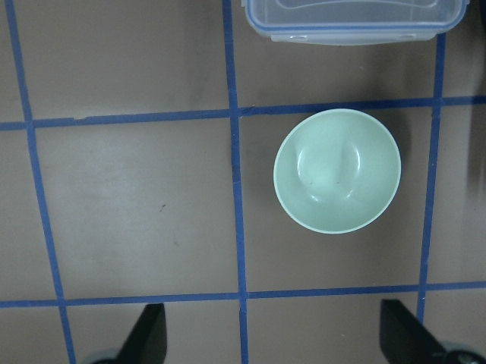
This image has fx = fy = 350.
The green bowl located at (338, 166) width? Use cm. Just the number.
Answer: 13.3
